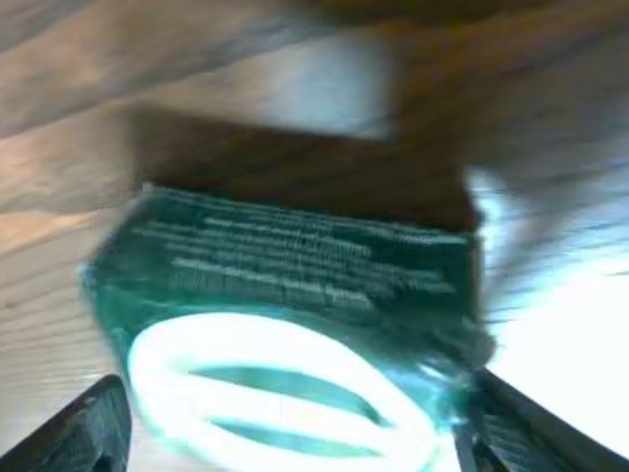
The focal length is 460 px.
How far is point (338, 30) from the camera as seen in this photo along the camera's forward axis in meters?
0.06

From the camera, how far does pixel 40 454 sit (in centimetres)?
6.1

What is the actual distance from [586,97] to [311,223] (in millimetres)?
44

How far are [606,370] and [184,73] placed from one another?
9.7 cm

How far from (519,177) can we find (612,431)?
0.237 feet

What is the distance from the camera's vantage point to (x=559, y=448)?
63mm

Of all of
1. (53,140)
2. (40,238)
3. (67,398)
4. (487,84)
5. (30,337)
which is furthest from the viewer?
(67,398)

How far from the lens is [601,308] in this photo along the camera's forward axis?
86 millimetres

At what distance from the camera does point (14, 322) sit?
5.45 inches

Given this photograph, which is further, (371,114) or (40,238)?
(40,238)

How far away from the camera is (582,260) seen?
3.14 inches

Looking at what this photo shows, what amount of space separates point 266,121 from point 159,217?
2.7 centimetres

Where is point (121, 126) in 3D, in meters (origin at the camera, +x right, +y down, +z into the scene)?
(-0.035, -0.020, 0.081)

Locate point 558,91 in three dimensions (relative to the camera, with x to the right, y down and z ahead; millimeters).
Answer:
(32, -19, 64)

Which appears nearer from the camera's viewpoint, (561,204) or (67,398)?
(561,204)

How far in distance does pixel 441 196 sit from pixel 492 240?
0.041 feet

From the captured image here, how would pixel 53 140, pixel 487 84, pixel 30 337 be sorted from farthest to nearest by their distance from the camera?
1. pixel 30 337
2. pixel 53 140
3. pixel 487 84

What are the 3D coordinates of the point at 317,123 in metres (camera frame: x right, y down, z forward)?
(0.000, -0.018, 0.073)

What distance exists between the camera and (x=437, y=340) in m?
0.07

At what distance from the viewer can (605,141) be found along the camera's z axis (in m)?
0.07

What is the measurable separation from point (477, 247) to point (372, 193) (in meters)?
0.02

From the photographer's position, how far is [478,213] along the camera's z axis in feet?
0.26
